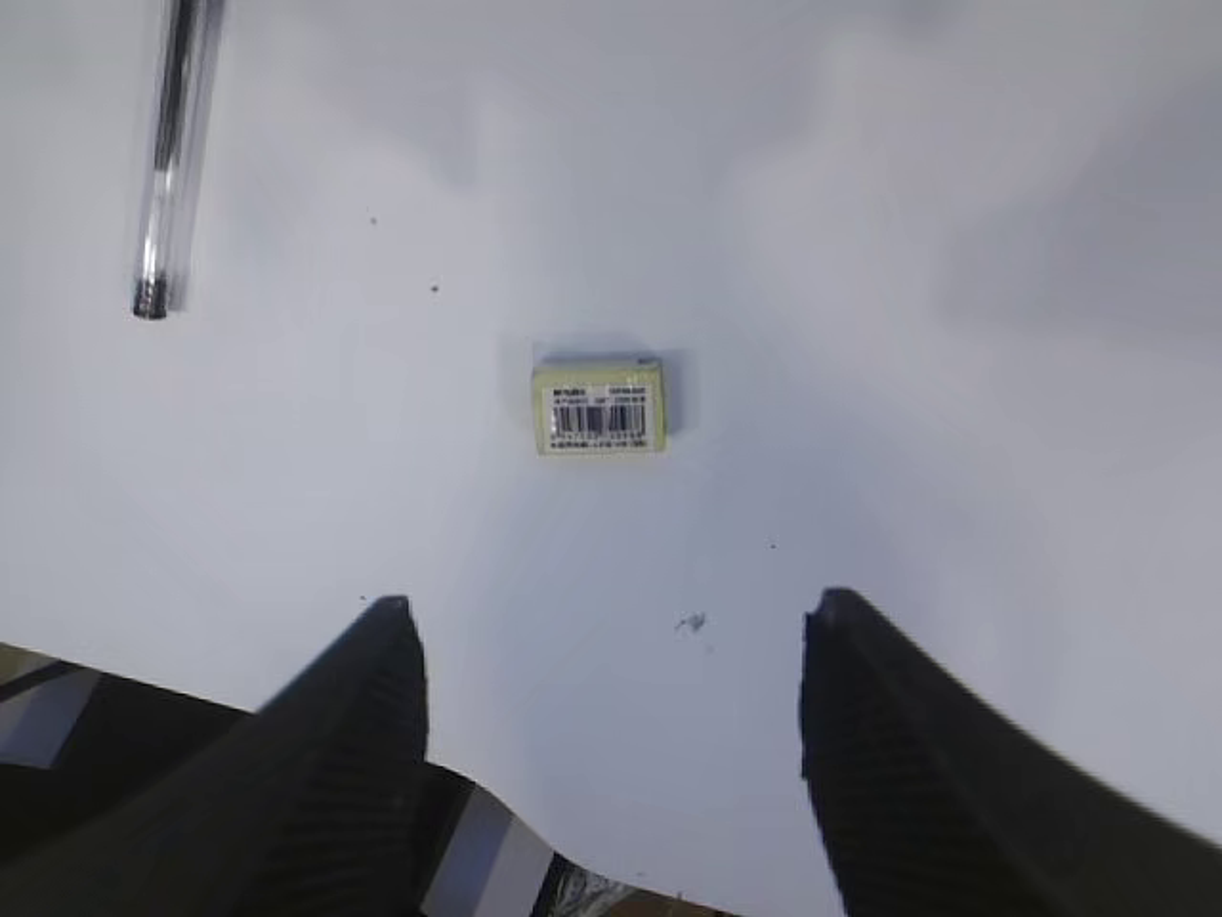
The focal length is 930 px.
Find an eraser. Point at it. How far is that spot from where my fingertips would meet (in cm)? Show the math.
Where the fingertips would meet: at (606, 618), depth ≈ 12.1 cm
Eraser: at (602, 409), depth ≈ 22.9 cm
Ahead = object depth − fingertip depth = 22.9 − 12.1 = 10.8 cm
Right of the fingertips ≈ -0.2 cm
Down from the fingertips ≈ -2.8 cm
Distance = √(ahead² + right² + down²) = √(10.8² + (-0.2)² + (-2.8)²) = 11.2 cm
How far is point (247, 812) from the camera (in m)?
0.071
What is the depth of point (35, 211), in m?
0.237
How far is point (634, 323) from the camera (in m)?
0.232
